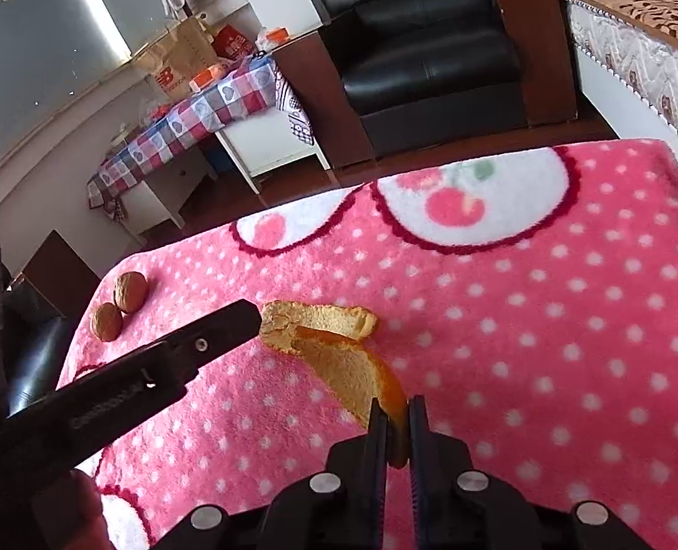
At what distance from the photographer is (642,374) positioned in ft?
0.336

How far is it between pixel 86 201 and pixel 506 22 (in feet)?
6.648

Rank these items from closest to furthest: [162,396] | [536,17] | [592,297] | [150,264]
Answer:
[162,396], [592,297], [150,264], [536,17]

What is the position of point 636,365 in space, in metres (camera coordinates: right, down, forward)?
(0.107, 0.031, 0.106)

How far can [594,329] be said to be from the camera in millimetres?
125

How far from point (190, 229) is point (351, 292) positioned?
1.771 metres

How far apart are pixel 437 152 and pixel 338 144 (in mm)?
357

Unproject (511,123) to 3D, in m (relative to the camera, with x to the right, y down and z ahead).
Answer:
(0.544, -0.514, 1.106)

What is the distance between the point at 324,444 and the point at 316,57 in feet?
4.012

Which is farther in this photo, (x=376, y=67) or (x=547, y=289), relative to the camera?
(x=376, y=67)

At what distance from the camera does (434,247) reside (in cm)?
19.8

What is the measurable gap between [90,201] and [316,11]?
146.7 cm

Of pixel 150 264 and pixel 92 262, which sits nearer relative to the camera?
pixel 150 264

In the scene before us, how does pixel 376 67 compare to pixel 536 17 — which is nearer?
pixel 536 17

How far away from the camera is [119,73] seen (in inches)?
72.91

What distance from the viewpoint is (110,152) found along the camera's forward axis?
5.881 feet

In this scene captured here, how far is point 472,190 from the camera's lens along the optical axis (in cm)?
20.4

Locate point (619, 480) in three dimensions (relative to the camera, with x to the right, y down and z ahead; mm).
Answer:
(88, 65, 86)

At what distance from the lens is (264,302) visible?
0.234 m

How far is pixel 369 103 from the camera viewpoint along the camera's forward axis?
1157 mm

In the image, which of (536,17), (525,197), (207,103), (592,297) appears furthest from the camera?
(207,103)

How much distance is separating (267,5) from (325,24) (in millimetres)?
697

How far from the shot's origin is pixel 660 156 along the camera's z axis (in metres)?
0.154
